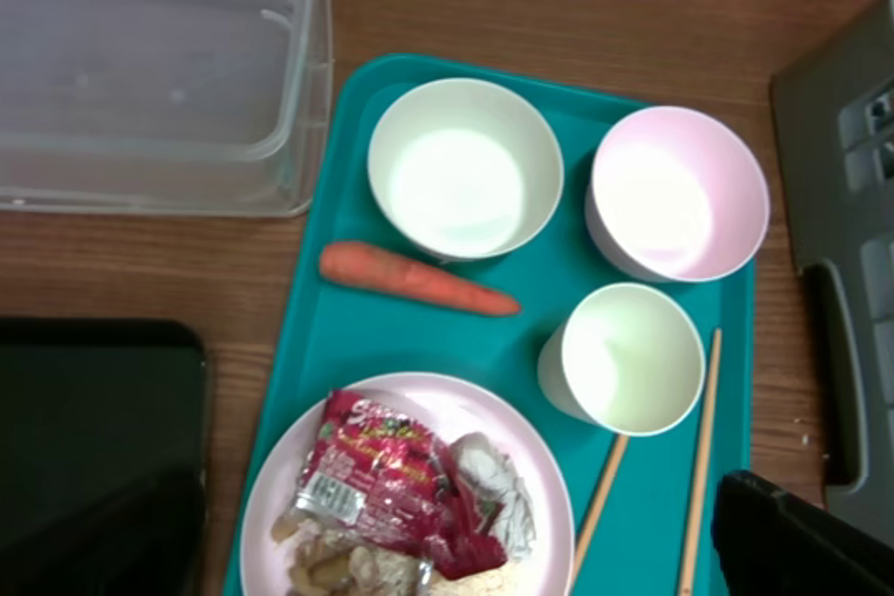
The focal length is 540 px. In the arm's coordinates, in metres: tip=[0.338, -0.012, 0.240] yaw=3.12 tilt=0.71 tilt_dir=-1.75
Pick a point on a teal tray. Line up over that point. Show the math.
Teal tray: pixel (356, 333)
Where the gripper would land: (404, 451)
Error right in the image: about -0.033 m
Error up in the image: about 0.070 m
Image right, in the arm's axes = (cos(yaw), sin(yaw)) = (cos(3.12), sin(3.12)) = (-1.000, 0.022)
Image up, in the arm's axes = (-sin(yaw), cos(yaw)) = (-0.022, -1.000)
Move = error right * image right + error up * image up = -0.033 * (-1.000, 0.022) + 0.070 * (-0.022, -1.000) = (0.031, -0.071) m
Goal = tip + move = (0.338, -0.012) + (0.031, -0.071) = (0.369, -0.083) m
Distance to move = sqrt(0.031^2 + (-0.071)^2) = 0.077 m
Lined up already (within 0.02 m)? 0.077 >= 0.02, so no
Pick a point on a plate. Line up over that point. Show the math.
Plate: pixel (452, 406)
Where the gripper would land: (404, 451)
Error right in the image: about 0.027 m
Error up in the image: about 0.026 m
Image right, in the arm's axes = (cos(yaw), sin(yaw)) = (cos(3.12), sin(3.12)) = (-1.000, 0.022)
Image up, in the arm's axes = (-sin(yaw), cos(yaw)) = (-0.022, -1.000)
Move = error right * image right + error up * image up = 0.027 * (-1.000, 0.022) + 0.026 * (-0.022, -1.000) = (-0.028, -0.025) m
Goal = tip + move = (0.338, -0.012) + (-0.028, -0.025) = (0.310, -0.037) m
Distance to move = sqrt((-0.028)^2 + (-0.025)^2) = 0.038 m
Lined up already (within 0.02 m)? 0.038 >= 0.02, so no
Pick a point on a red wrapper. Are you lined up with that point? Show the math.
Red wrapper: pixel (383, 485)
Where the gripper would land: (404, 451)
Error right in the image: about -0.012 m
Error up in the image: about -0.019 m
Image right, in the arm's axes = (cos(yaw), sin(yaw)) = (cos(3.12), sin(3.12)) = (-1.000, 0.022)
Image up, in the arm's axes = (-sin(yaw), cos(yaw)) = (-0.022, -1.000)
Move = error right * image right + error up * image up = -0.012 * (-1.000, 0.022) + (-0.019) * (-0.022, -1.000) = (0.012, 0.019) m
Goal = tip + move = (0.338, -0.012) + (0.012, 0.019) = (0.350, 0.007) m
Distance to move = sqrt(0.012^2 + 0.019^2) = 0.022 m
Lined up (within 0.02 m)? 0.022 >= 0.02, so no
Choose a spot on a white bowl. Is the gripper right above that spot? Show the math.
White bowl: pixel (464, 164)
Where the gripper would land: (404, 451)
Error right in the image: about 0.033 m
Error up in the image: about 0.188 m
Image right, in the arm's axes = (cos(yaw), sin(yaw)) = (cos(3.12), sin(3.12)) = (-1.000, 0.022)
Image up, in the arm's axes = (-sin(yaw), cos(yaw)) = (-0.022, -1.000)
Move = error right * image right + error up * image up = 0.033 * (-1.000, 0.022) + 0.188 * (-0.022, -1.000) = (-0.037, -0.187) m
Goal = tip + move = (0.338, -0.012) + (-0.037, -0.187) = (0.301, -0.199) m
Distance to move = sqrt((-0.037)^2 + (-0.187)^2) = 0.191 m
Lined up (within 0.02 m)? 0.191 >= 0.02, so no
